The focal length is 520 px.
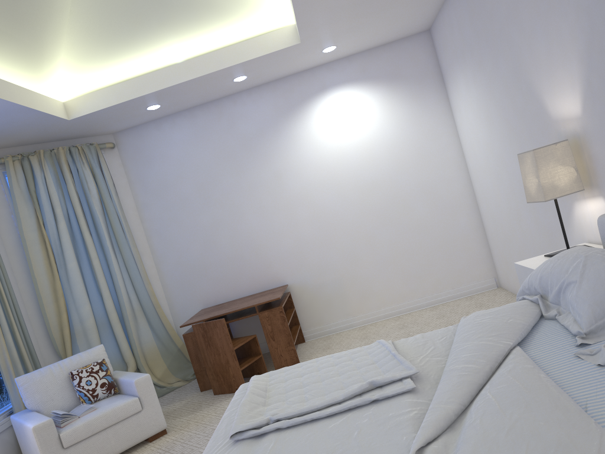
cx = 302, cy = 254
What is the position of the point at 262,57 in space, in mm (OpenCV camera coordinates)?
(-318, -1580, 4177)

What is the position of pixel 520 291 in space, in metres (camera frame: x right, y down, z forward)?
(1.04, 0.18, 2.51)

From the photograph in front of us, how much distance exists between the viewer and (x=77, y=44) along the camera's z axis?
157 inches

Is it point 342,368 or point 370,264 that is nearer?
point 342,368

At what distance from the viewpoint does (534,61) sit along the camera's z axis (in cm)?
291

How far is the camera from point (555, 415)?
50.3 inches

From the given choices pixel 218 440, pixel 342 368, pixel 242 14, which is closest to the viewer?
pixel 218 440

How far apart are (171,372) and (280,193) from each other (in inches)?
79.2

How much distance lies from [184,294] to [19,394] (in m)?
1.73

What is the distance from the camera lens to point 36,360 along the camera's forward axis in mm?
4273

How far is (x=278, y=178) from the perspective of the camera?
5.05m

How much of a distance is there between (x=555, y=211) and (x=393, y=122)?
209 centimetres

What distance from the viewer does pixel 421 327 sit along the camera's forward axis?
446 cm

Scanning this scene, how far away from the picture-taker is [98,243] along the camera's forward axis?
4.83m

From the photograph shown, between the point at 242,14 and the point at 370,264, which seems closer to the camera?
the point at 242,14

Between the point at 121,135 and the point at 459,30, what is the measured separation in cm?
322

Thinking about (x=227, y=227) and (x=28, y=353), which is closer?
(x=28, y=353)

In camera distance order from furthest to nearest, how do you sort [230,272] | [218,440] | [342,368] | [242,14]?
1. [230,272]
2. [242,14]
3. [342,368]
4. [218,440]

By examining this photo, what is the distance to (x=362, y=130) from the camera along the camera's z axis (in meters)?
4.96

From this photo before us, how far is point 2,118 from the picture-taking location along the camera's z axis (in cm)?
379

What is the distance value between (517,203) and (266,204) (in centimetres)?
229

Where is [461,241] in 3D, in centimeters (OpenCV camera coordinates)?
(152, -13, 500)

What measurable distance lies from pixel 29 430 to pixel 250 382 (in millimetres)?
1813
